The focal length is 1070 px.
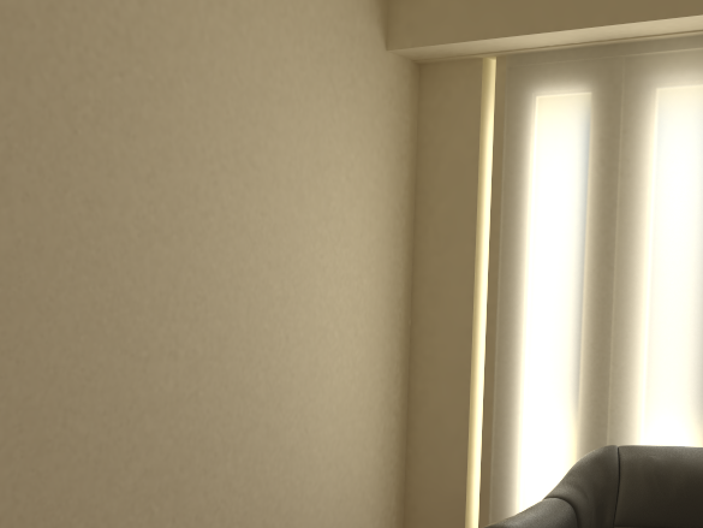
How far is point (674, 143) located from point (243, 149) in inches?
71.6

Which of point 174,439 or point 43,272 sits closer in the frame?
point 43,272

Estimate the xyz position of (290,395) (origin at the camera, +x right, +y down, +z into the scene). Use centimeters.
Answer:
(-26, 55, 449)

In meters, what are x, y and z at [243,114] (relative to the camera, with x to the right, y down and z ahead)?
(-0.42, -0.58, 4.22)

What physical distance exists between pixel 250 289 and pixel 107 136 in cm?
92

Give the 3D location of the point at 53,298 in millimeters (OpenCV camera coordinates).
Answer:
(-965, 114, 3456)

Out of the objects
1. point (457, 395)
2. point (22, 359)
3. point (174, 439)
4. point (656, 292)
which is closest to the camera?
point (22, 359)

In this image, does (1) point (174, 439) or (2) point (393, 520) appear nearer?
(1) point (174, 439)

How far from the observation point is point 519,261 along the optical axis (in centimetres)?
492

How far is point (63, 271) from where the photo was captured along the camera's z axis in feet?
11.4

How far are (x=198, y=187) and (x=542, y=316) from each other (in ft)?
5.73

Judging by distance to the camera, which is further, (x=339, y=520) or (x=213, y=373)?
(x=339, y=520)

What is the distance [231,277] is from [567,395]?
64.9 inches

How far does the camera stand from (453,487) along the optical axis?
5097mm

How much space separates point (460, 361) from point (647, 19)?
1764 mm

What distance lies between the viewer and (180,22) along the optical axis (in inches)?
155

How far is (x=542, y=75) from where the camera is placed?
4894mm

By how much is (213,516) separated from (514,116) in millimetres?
2276

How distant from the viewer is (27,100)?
337cm

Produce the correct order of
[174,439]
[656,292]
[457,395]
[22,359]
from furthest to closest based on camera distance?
[457,395], [656,292], [174,439], [22,359]

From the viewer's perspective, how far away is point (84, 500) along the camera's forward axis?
3.57 m

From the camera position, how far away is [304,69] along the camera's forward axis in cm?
453

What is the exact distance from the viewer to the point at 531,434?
4852 millimetres
